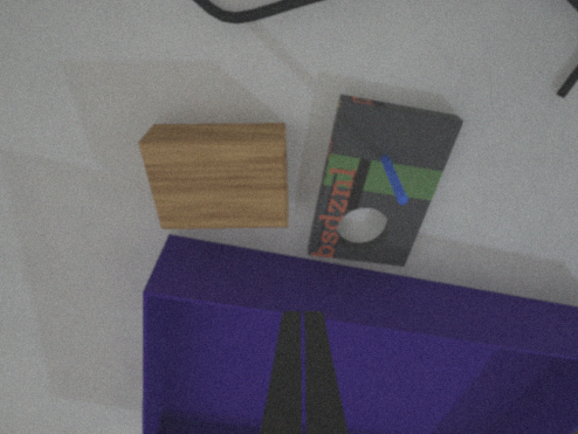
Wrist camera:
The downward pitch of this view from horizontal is 58 degrees.
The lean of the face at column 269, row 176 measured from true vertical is 90 degrees.
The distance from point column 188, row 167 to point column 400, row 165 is 0.11 meters.
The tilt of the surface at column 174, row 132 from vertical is 0 degrees.
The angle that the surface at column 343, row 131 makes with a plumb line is 90 degrees.
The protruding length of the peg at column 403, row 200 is 0.04 meters.
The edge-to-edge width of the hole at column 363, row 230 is 0.03 meters.
